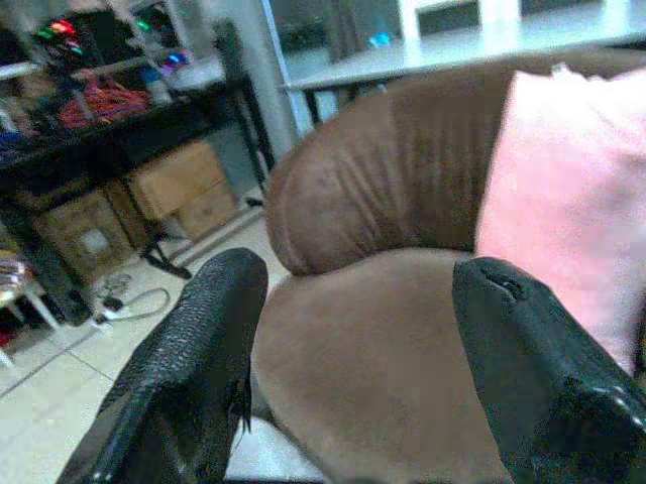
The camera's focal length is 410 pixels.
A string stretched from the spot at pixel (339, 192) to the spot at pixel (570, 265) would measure 48 cm.
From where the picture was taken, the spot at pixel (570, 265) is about 53 cm away.
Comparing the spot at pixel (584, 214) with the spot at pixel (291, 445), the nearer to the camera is the spot at pixel (584, 214).
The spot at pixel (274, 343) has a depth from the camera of 75 cm.
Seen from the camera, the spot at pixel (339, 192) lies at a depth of 89 cm.
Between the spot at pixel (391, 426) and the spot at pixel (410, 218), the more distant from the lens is the spot at pixel (410, 218).
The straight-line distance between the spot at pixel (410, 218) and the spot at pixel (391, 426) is 48 cm.
